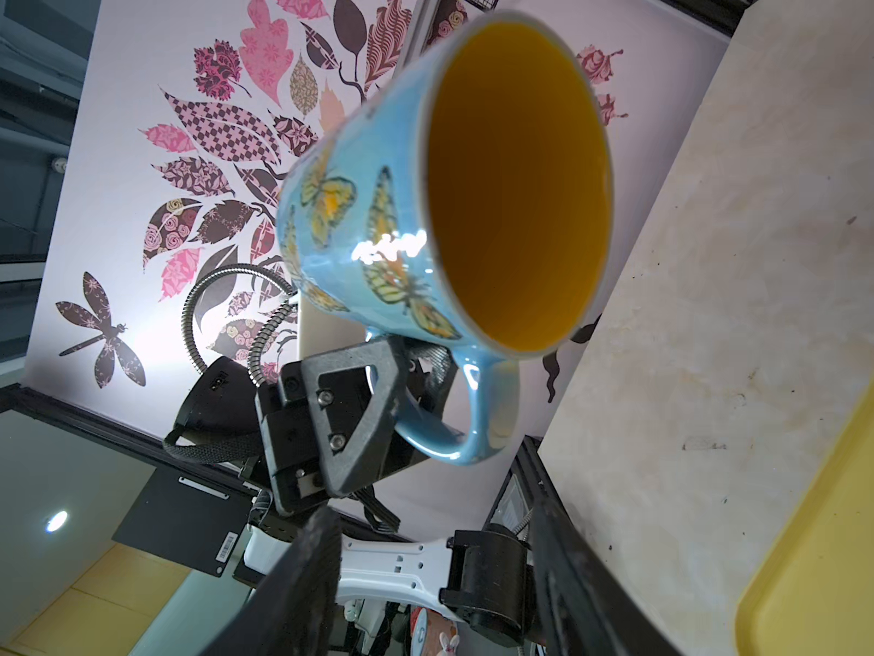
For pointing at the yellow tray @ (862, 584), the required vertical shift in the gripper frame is down.
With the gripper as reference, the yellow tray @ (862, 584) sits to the right.
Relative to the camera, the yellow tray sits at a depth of 20.8 cm.
